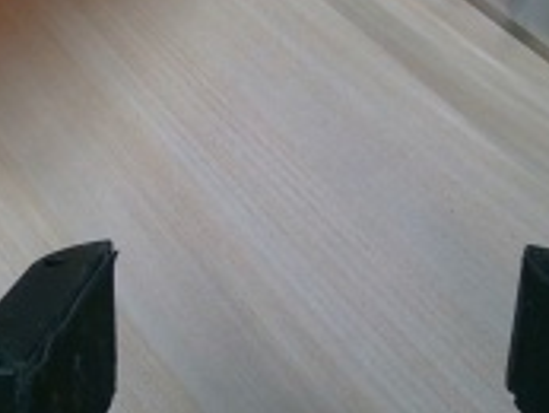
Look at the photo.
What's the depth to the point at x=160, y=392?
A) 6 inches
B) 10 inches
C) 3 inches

A

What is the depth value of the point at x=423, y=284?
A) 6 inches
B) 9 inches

A

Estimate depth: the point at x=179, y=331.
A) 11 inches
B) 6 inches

B

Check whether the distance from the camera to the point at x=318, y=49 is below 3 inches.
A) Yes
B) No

B

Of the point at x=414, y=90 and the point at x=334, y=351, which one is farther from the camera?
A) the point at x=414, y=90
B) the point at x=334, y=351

A

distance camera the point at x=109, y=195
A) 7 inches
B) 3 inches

A

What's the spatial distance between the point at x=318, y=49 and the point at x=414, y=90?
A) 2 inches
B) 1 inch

B

